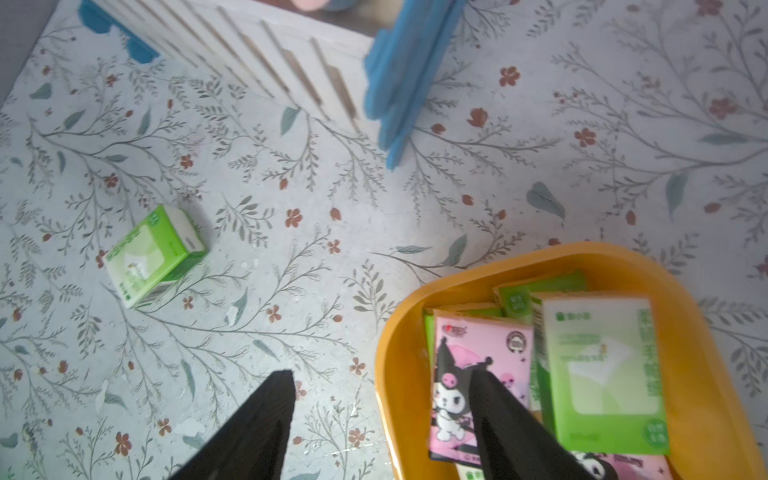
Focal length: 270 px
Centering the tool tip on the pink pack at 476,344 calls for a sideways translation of five centimetres right.
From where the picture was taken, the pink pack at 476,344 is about fifteen centimetres away.
